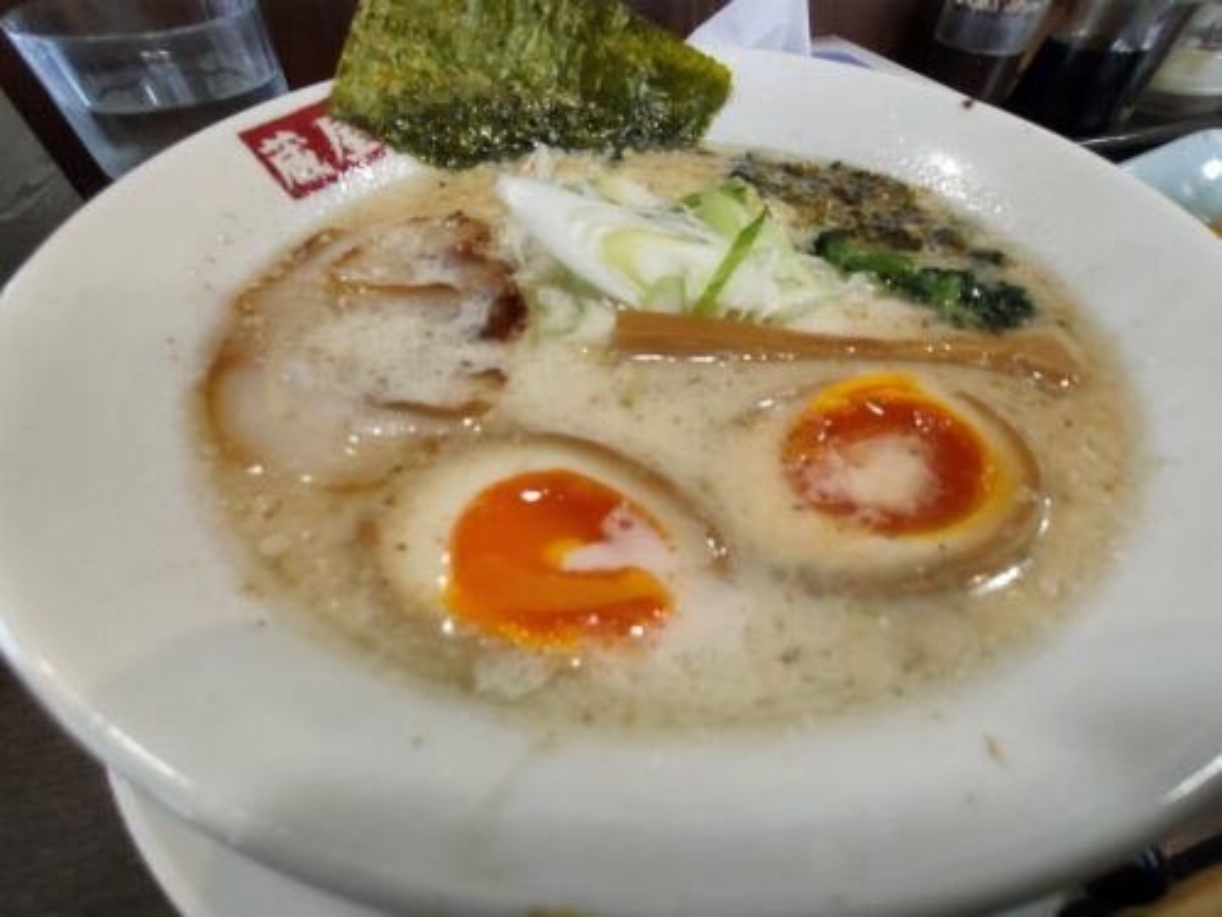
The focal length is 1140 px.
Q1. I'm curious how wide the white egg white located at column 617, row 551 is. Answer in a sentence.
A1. The white egg white located at column 617, row 551 is approximately 39 mm in width.

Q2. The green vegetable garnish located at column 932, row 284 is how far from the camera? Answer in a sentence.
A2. The estimated depth of the green vegetable garnish located at column 932, row 284 from the camera is 230 mm.

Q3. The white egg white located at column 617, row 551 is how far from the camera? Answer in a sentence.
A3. Along the camera's viewing axis, the white egg white located at column 617, row 551 is 171 mm out.

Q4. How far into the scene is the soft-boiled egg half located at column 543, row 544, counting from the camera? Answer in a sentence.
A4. The picture puts the soft-boiled egg half located at column 543, row 544 at a depth of 172 mm.

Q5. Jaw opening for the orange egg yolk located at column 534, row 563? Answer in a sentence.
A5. Side to side, the width of the orange egg yolk located at column 534, row 563 is about 33 mm.

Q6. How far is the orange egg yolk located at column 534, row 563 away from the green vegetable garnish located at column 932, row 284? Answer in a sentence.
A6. Between the orange egg yolk located at column 534, row 563 and the green vegetable garnish located at column 932, row 284, the distance is 111 mm.

